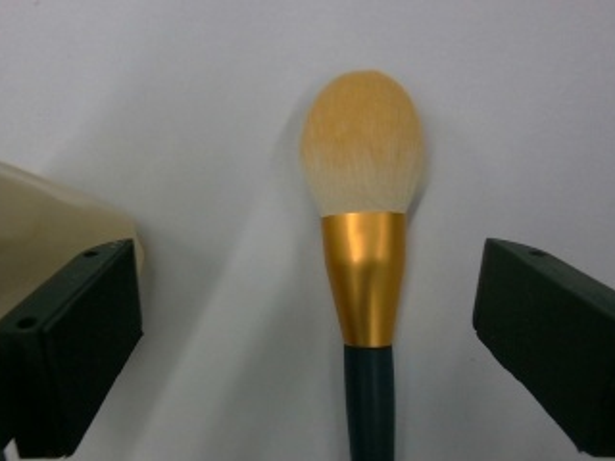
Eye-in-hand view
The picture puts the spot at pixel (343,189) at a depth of 143 mm.
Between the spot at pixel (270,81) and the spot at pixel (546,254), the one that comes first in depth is the spot at pixel (546,254).
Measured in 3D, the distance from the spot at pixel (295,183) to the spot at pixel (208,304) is 61 mm.
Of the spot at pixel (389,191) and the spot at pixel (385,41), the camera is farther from the spot at pixel (385,41).
